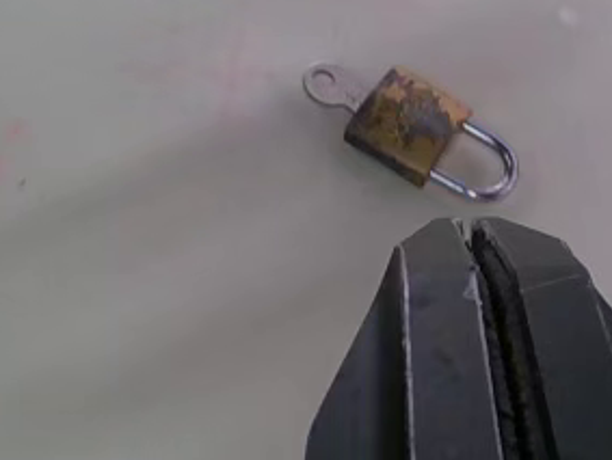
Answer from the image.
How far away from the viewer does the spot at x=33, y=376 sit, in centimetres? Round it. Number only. 17
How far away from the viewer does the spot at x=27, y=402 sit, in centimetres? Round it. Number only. 17
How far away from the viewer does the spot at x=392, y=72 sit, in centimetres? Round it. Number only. 21
